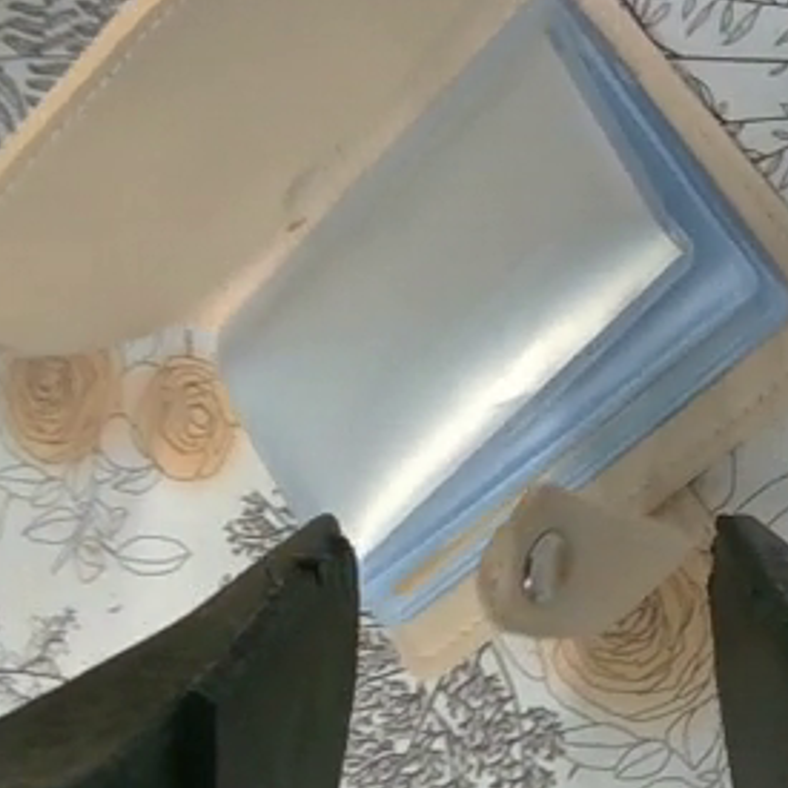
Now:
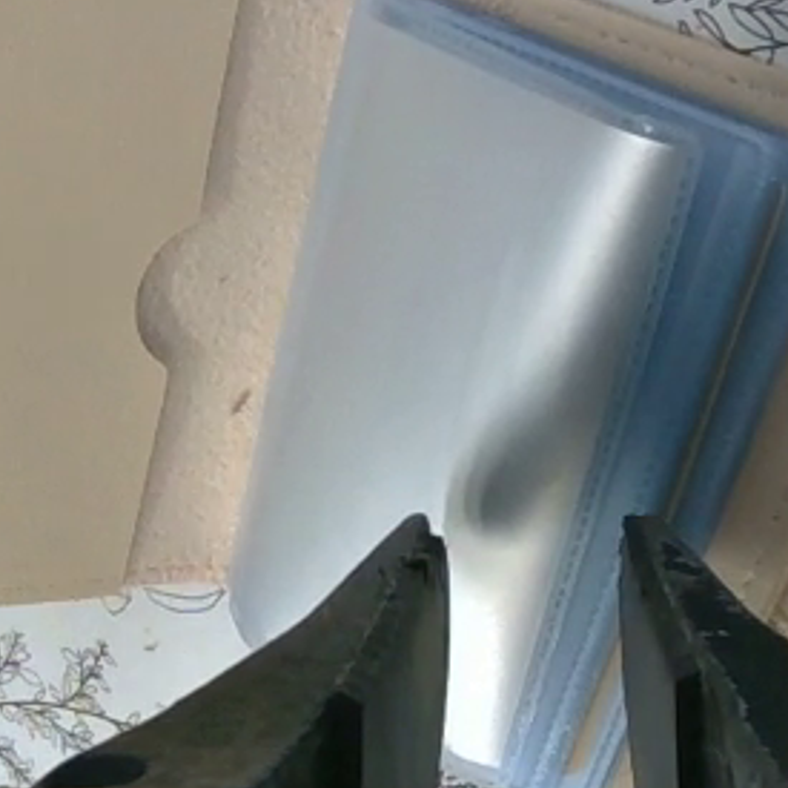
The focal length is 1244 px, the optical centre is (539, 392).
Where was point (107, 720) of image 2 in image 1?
[62, 680]
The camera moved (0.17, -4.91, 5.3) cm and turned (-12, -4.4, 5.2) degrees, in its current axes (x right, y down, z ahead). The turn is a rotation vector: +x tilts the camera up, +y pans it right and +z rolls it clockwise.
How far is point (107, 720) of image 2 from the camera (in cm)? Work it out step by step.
In image 1: (62, 680)
Lens distortion: small
Corrected for the turn = (62, 680) rotated by (12, 4.4, -5.2) degrees = (195, 446)
Parallax in y = 446 − 720 = -274 px
Pixels from centre = 446 − 392 = 54 px
Depth = (focal length × move down − pixels from centre × move ahead) ÷ parallax = (1244 × (-4.91) − 54 × 5.3) ÷ (-274) = (-6108.04 − 286.2) ÷ (-274) = -6394.24 ÷ (-274) = 23.3 cm
